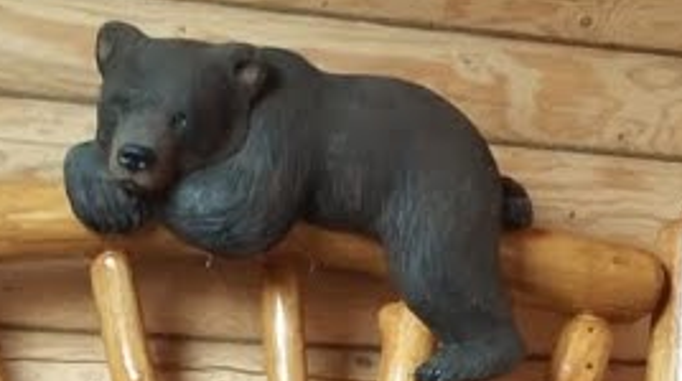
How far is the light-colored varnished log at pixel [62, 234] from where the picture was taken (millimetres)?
Close to 2736 millimetres.

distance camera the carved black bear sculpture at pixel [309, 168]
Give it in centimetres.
Roughly 265.0 centimetres.

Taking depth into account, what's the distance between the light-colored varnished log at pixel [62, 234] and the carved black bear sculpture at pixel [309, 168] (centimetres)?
Estimated: 38.1 centimetres.

